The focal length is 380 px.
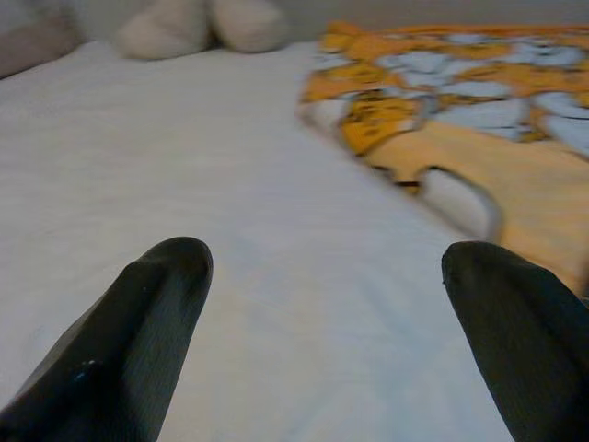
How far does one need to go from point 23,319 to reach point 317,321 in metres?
0.24

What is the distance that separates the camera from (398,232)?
1.218 feet

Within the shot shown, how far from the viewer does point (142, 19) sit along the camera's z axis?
3.100ft

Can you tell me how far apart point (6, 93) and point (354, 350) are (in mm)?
935

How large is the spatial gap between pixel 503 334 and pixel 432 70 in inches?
31.70

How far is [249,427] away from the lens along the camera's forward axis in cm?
23.3

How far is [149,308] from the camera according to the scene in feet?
0.22

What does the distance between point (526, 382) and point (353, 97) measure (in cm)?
63.0

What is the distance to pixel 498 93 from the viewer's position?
64.1cm

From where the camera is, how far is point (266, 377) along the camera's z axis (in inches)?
10.15

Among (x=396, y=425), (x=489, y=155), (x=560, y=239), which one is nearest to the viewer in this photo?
(x=396, y=425)

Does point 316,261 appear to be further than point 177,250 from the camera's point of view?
Yes

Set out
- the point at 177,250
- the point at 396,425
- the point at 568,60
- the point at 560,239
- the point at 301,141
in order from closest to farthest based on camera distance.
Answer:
1. the point at 177,250
2. the point at 396,425
3. the point at 560,239
4. the point at 301,141
5. the point at 568,60

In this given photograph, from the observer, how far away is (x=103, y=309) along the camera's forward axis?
6.5 centimetres

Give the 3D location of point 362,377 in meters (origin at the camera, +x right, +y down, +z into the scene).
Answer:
(0.044, 0.107, 0.254)

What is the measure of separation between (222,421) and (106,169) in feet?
1.30

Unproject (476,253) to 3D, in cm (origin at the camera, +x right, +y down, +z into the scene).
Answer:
(4.4, 0.8, 9.2)

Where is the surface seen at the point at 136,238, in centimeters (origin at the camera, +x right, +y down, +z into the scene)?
(-16.8, 1.8, 38.4)

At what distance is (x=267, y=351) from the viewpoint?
27.4cm

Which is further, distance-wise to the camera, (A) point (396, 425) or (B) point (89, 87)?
(B) point (89, 87)

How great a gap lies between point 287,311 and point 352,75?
598 mm

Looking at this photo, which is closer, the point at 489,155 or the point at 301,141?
the point at 489,155

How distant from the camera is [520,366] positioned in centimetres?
7.0
